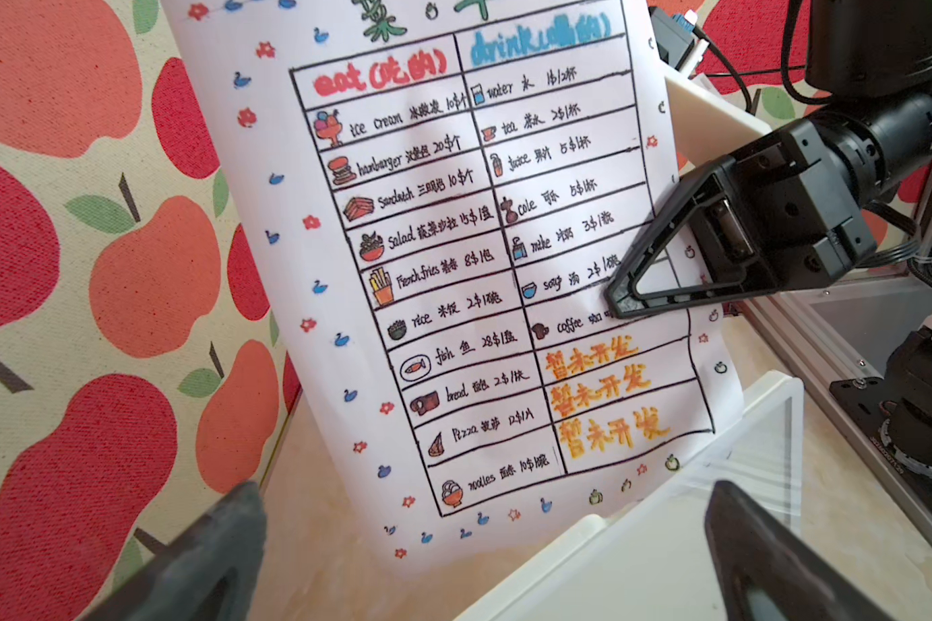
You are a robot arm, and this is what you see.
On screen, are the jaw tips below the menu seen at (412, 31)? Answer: Yes.
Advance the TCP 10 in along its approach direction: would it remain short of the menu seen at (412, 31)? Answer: No.
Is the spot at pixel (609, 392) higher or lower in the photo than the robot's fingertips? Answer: Higher.
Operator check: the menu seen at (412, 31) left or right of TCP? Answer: left
